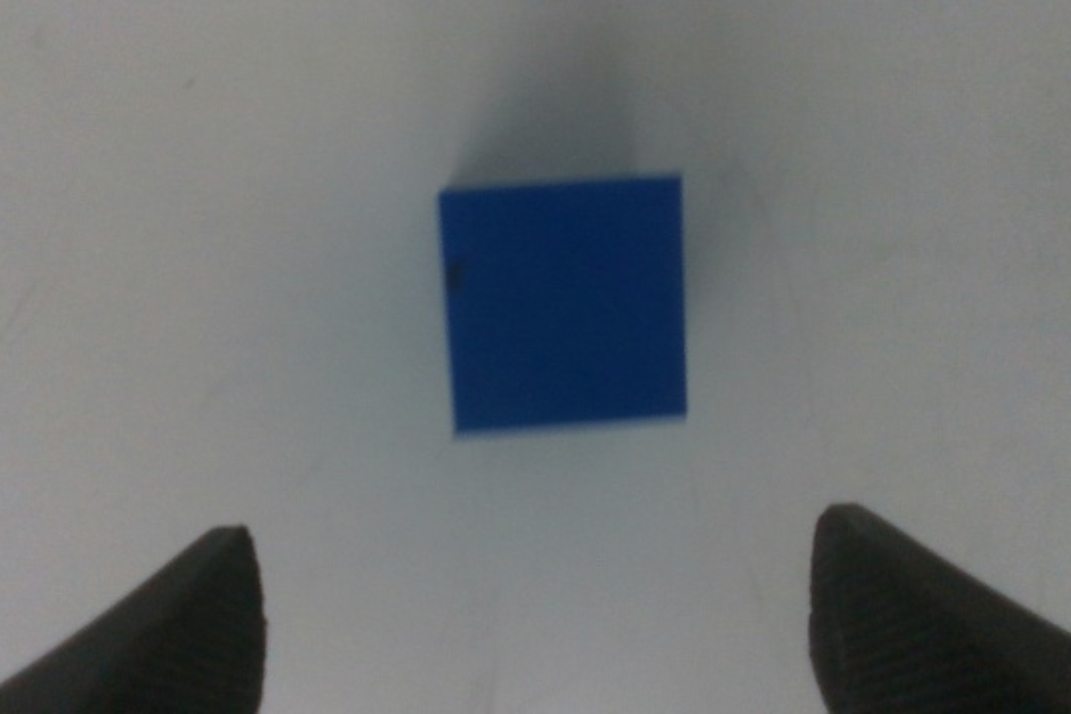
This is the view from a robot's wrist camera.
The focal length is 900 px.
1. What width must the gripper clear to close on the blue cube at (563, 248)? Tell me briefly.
For the blue cube at (563, 248), the width is 1.9 in.
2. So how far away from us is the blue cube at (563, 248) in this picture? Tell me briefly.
The distance from the camera to the blue cube at (563, 248) is 7.1 in.
